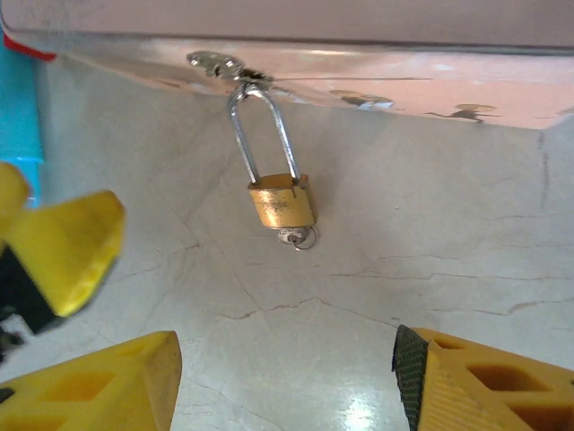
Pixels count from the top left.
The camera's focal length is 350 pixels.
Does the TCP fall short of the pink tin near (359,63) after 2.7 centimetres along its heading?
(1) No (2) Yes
(2)
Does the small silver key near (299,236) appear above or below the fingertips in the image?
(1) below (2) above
(2)
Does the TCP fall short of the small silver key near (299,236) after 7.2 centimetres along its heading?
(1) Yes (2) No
(1)
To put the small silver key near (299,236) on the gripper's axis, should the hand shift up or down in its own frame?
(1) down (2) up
(1)
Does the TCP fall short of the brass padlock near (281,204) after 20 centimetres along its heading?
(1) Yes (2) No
(2)
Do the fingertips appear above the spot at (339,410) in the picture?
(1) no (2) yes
(2)
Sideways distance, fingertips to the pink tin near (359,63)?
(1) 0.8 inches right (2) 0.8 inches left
(1)
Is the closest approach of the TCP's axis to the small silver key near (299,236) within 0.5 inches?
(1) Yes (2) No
(2)
